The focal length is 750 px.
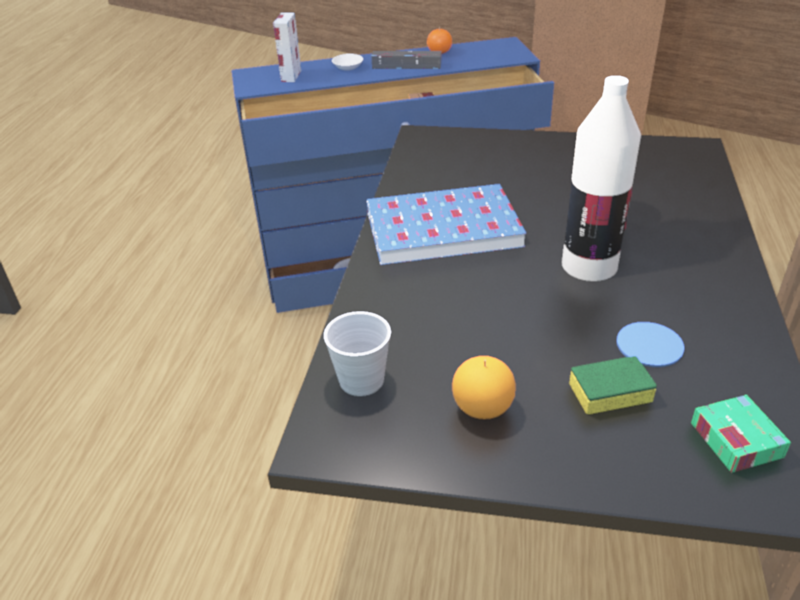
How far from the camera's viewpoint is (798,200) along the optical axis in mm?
2979

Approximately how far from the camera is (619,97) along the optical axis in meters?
1.035

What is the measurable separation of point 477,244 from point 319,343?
0.332m

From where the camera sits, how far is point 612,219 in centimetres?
112.5

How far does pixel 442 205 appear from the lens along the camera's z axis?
4.385 feet

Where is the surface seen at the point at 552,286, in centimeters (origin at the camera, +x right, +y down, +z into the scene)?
(24.0, -2.1, 118.6)

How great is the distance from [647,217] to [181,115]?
119.35 inches

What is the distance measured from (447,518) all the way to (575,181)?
105.5 centimetres

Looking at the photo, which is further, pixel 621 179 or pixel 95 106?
pixel 95 106

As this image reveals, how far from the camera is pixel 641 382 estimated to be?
38.26 inches

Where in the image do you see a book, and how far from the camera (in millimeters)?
(443, 224), 1288 millimeters

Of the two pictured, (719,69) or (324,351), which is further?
(719,69)

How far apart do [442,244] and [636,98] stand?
2.061m

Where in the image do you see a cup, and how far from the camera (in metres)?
(357,340), 1.036 metres

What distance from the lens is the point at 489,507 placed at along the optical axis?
0.883m

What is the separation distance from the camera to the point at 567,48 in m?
2.905

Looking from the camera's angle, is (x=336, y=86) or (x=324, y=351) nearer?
(x=324, y=351)

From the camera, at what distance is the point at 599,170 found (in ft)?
3.531

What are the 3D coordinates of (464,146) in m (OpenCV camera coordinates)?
(0.134, -0.320, 1.570)
